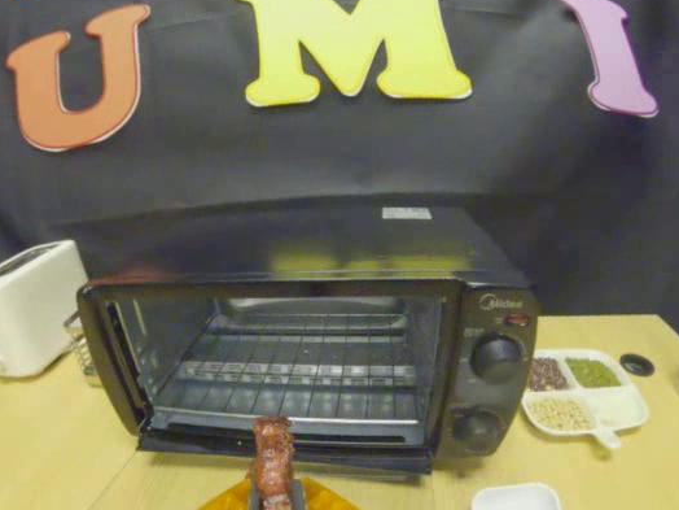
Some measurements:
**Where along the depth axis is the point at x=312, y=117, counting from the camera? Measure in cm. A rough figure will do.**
Approximately 61 cm

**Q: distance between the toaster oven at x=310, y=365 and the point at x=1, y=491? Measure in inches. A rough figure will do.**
Approximately 15 in

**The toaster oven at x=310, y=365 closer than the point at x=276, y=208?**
Yes

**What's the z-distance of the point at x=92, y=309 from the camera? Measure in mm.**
Approximately 276 mm

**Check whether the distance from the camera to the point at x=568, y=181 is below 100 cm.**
Yes

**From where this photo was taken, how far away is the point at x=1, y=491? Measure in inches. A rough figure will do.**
Approximately 10 in

